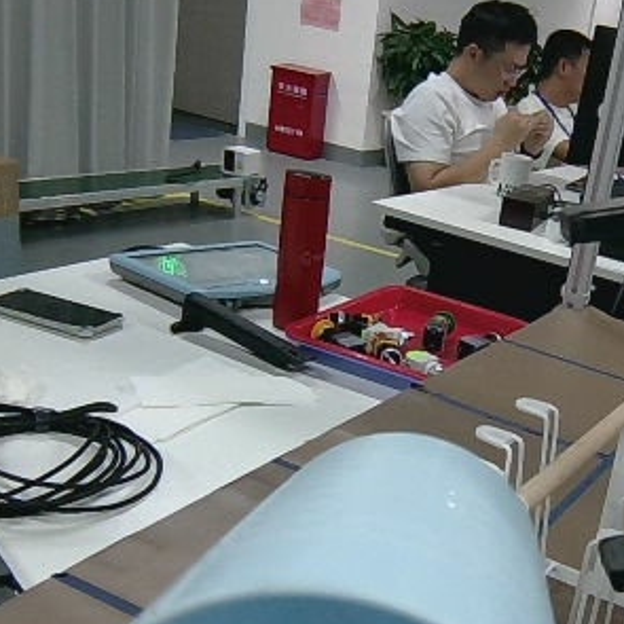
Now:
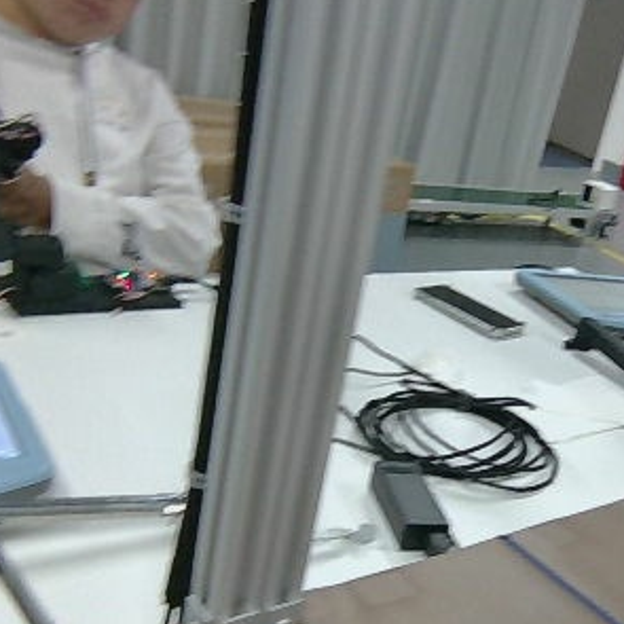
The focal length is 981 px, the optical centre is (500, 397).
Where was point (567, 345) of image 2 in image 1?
[175, 329]
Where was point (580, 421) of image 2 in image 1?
[190, 410]
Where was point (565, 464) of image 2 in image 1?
[172, 462]
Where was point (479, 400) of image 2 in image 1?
[60, 414]
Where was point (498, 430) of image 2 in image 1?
[80, 444]
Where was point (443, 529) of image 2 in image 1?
[5, 581]
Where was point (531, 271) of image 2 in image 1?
[130, 254]
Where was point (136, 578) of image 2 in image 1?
out of view
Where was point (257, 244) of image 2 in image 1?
out of view
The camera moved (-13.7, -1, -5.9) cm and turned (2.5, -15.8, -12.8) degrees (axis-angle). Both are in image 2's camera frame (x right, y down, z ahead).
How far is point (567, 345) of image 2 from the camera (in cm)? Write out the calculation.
In image 1: (175, 329)
Lens distortion: small
Corrected for the turn = (175, 329) rotated by (-2.5, 15.8, 12.8) degrees = (472, 337)
Shift in x = 472 - 567 = -95 px
Pixels from centre = 472 - 500 = -28 px
Depth = (focal length * move right - pixels from centre * move ahead) / shift = (981 * (-13.7) - (-28) * (-5.9)) / (-95) = (-13439.7 - 165.2) / (-95) = -13604.9 / (-95) = 143.2 cm
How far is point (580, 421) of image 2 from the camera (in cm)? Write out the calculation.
In image 1: (190, 410)
Lens distortion: small
Corrected for the turn = (190, 410) rotated by (-2.5, 15.8, 12.8) degrees = (468, 415)
Shift in x = 468 - 580 = -112 px
Pixels from centre = 468 - 500 = -32 px
Depth = (focal length * move right - pixels from centre * move ahead) / shift = (981 * (-13.7) - (-32) * (-5.9)) / (-112) = (-13439.7 - 188.8) / (-112) = -13628.5 / (-112) = 121.7 cm
